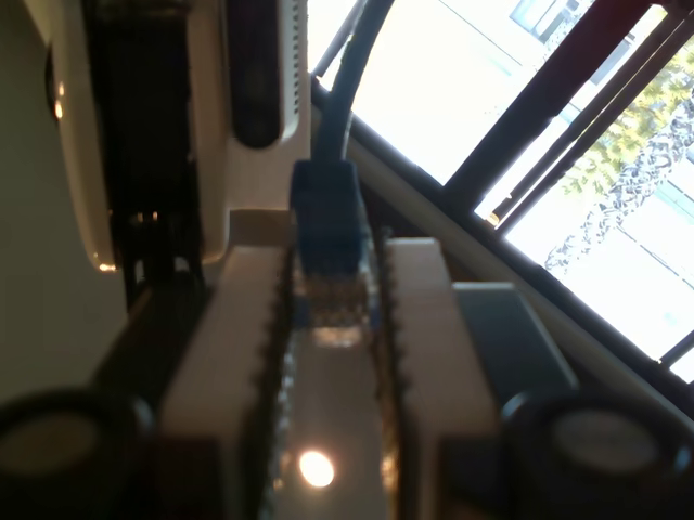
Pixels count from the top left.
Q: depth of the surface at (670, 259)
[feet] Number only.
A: 8.5
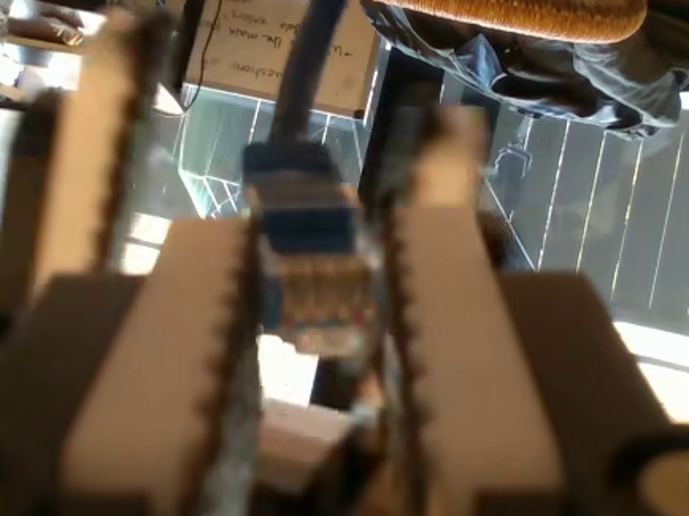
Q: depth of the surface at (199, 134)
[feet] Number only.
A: 9.7
